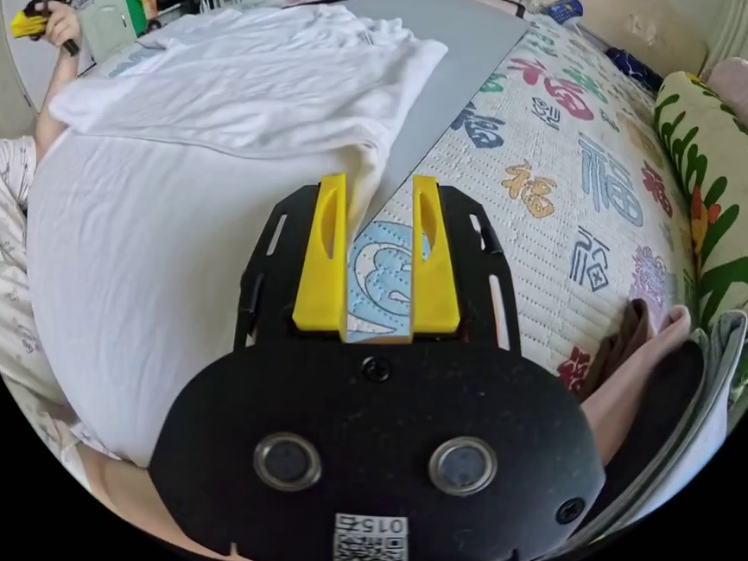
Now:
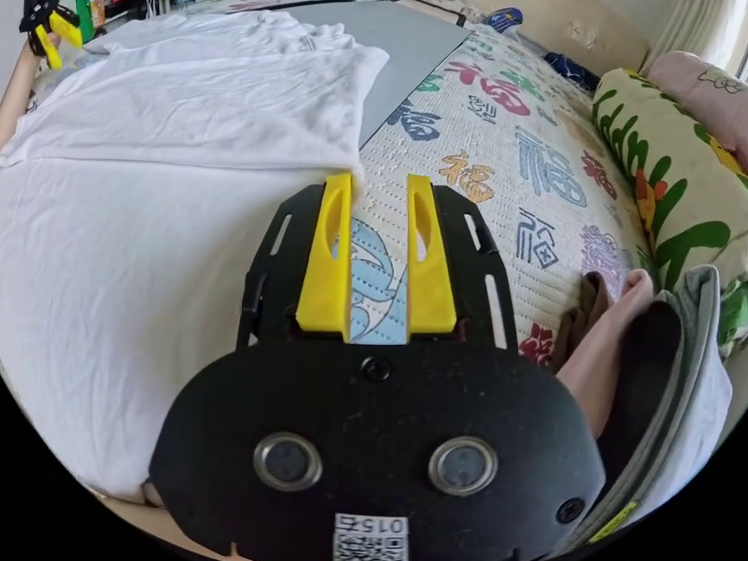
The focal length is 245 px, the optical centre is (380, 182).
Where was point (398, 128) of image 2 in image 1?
[462, 133]
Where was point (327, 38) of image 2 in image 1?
[385, 33]
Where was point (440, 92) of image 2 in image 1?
[503, 93]
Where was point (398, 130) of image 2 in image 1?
[462, 135]
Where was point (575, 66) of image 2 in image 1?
[637, 63]
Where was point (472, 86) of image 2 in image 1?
[536, 87]
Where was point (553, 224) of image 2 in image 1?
[608, 244]
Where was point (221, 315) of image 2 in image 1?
hidden
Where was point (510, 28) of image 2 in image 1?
[570, 19]
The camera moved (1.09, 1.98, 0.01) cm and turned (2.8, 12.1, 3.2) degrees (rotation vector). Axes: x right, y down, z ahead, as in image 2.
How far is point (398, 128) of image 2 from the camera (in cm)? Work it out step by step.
Match in image 1: (462, 133)
Lens distortion: small
Corrected for the turn = (462, 133) rotated by (-2.8, -12.1, -3.2) degrees = (405, 144)
Disparity in y = 144 - 128 = 16 px
Pixels from centre = 144 - 182 = -38 px
Depth = (focal length · move down - pixels from centre · move ahead) / disparity = (245 · 1.98 - (-38) · 0.01) / 16 = (485.1 - (-0.38)) / 16 = 485.48 / 16 = 30.3 cm
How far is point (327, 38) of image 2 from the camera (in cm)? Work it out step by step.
Match in image 1: (385, 33)
Lens distortion: too large to triangulate
Estimated depth ≈ 41.0 cm
